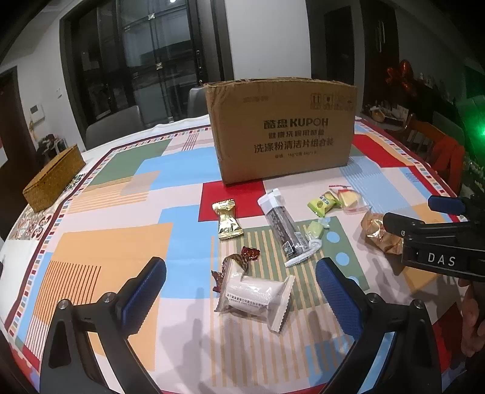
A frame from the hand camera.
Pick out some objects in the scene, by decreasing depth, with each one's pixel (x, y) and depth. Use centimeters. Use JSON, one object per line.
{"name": "gray chair", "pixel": [197, 107], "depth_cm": 84.7}
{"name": "gray chair", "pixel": [128, 121], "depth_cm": 70.7}
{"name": "cardboard box", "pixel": [261, 128], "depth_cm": 23.5}
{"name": "clear plastic snack packet", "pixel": [350, 200], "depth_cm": 22.9}
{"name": "gold wrapped candy", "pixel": [229, 228], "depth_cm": 22.1}
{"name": "clear plastic snack packet", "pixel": [293, 244], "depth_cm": 18.3}
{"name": "gold wrapped candy", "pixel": [371, 223], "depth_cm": 16.9}
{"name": "white wrapped snack", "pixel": [269, 299], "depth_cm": 13.2}

